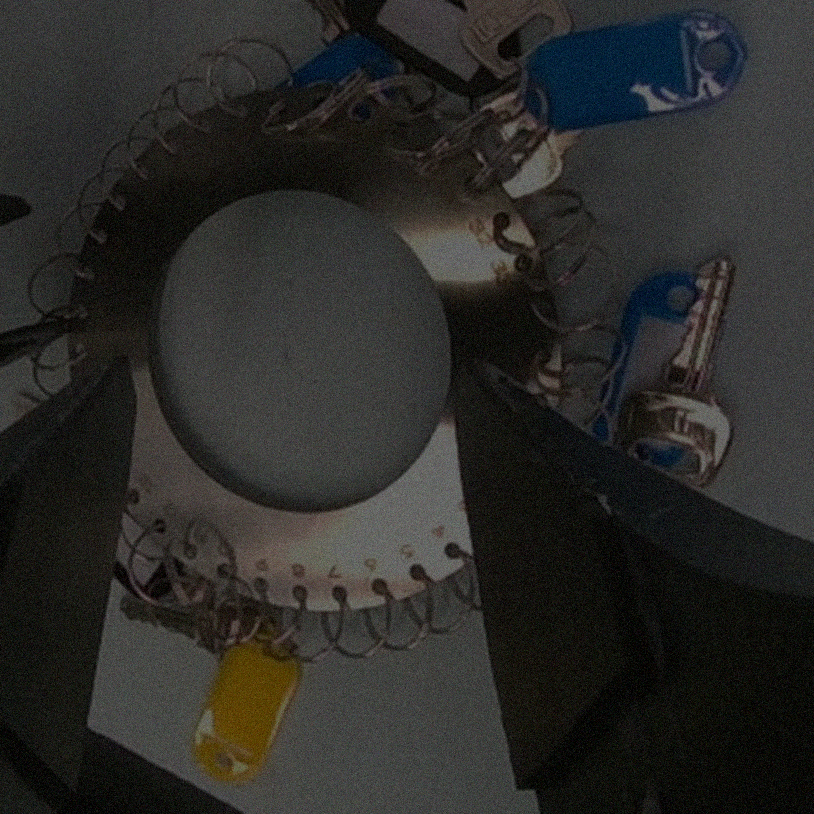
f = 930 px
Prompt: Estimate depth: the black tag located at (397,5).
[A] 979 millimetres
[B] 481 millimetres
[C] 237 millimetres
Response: [C]

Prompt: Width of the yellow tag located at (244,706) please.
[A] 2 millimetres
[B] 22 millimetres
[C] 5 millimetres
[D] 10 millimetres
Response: [B]

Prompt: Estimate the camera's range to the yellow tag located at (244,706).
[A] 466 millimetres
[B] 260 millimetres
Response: [B]

